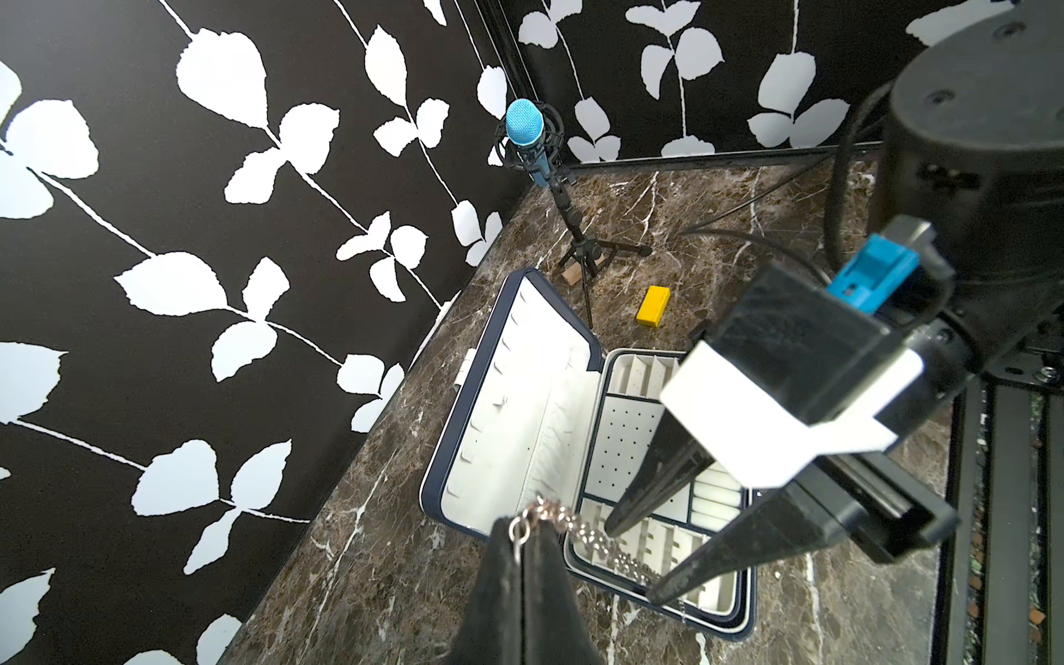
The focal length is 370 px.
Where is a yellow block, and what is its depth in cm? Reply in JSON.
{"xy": [651, 310], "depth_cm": 54.6}
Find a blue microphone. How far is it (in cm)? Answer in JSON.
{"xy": [526, 132], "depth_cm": 47.8}
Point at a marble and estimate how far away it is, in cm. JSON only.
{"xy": [367, 594], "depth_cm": 51.1}
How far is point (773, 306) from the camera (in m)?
0.09
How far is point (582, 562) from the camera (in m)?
0.36
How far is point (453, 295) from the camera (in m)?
0.82
